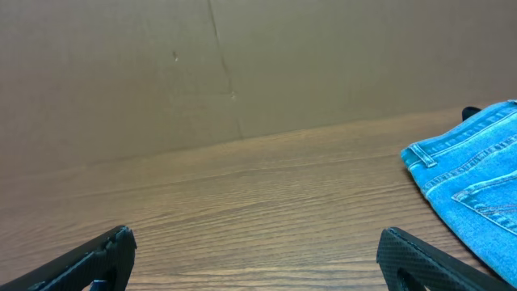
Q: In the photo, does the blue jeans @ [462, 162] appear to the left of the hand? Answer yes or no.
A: No
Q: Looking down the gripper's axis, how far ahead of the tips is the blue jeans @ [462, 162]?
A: Around 0.229 m
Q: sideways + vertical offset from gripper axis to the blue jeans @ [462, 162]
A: 0.268 m to the right, 0.090 m down
